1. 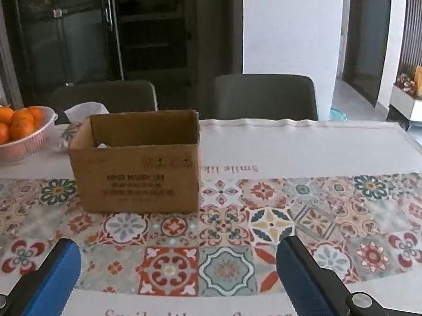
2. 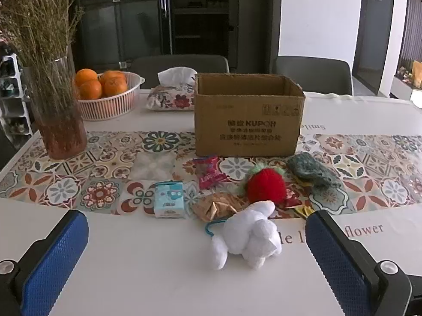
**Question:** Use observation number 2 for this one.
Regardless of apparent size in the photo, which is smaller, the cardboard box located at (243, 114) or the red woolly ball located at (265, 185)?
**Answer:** the red woolly ball

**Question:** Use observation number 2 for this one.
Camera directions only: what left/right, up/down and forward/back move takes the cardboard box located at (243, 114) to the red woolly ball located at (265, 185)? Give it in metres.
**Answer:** right: 0.023 metres, down: 0.133 metres, back: 0.091 metres

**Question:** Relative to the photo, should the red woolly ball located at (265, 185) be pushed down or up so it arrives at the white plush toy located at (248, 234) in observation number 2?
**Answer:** down

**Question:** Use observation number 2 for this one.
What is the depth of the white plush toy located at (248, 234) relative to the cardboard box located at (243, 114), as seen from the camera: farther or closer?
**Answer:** closer

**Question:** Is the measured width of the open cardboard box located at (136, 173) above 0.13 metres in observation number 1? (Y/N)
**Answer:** Y

